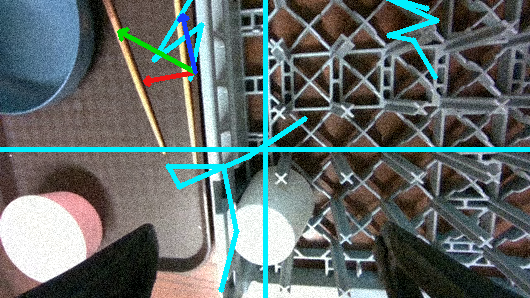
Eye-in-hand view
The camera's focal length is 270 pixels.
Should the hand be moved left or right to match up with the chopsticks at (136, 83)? left
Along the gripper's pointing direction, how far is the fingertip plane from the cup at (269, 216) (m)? 0.111
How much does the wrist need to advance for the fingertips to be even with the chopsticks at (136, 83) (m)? 0.249
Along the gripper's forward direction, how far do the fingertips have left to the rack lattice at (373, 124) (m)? 0.203
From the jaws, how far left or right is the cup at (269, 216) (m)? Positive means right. +0.005
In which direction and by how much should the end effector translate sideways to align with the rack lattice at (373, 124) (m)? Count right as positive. +0.119
